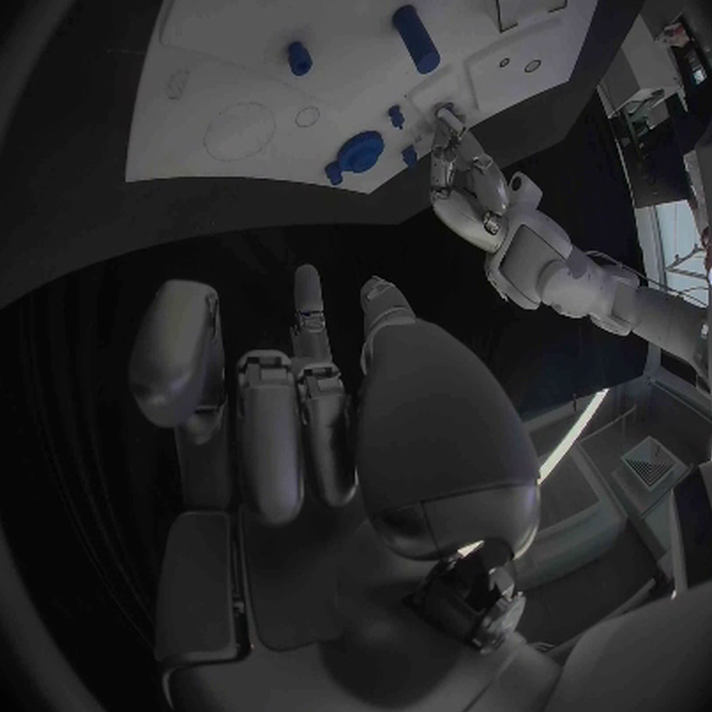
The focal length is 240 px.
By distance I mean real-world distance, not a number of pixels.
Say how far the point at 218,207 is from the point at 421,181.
41.9 centimeters
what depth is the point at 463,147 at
21.7 centimeters
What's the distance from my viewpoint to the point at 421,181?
45.6 centimeters
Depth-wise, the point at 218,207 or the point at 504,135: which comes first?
The point at 218,207
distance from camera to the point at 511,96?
20.3 centimeters
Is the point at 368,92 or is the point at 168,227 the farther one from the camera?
The point at 168,227
